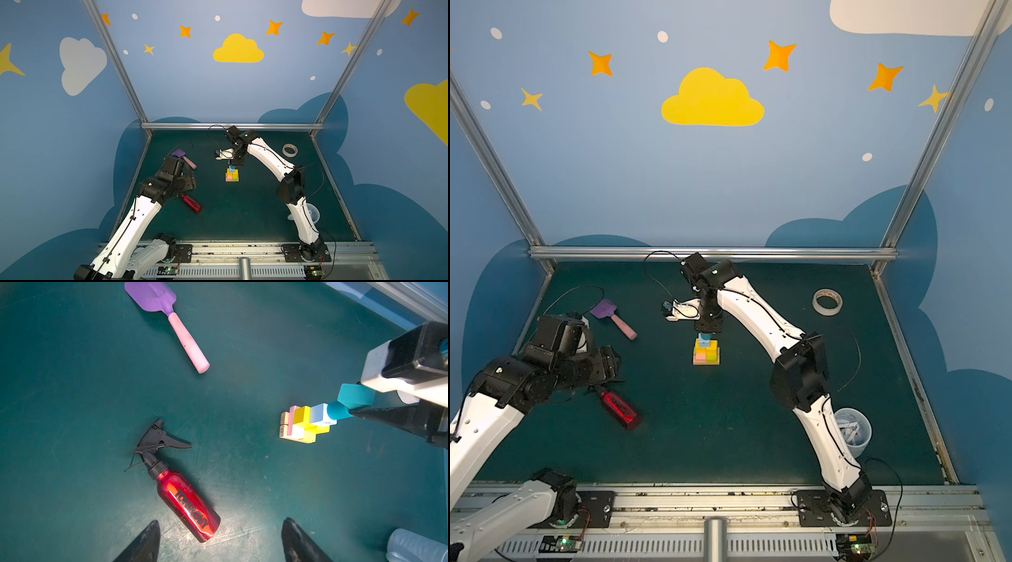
Estimate the sideways and vertical offset of the teal cylinder seen at column 338, row 412 from the gripper's line of sight. Give it in centimeters. Digits only. Count left and up as positive.
Answer: -18.7, 1.1
Quick one: lateral offset from the jaws to the tower seen at column 303, row 424, in centimeters? Digits only. Count left as positive.
Answer: -16.4
Am I, at my fingertips, closer than 40 centimeters to the teal house block seen at column 355, row 394? Answer yes or no.
Answer: yes
From the tips of the fingers, how far forward along the approach axis is the tower seen at column 303, row 424, in centimeters? Digits only.
Answer: 22.0
How much further along its pointing direction must the tool tip go to reach the level of the teal cylinder seen at column 338, row 412, in centimeters? Digits only.
Answer: 17.4
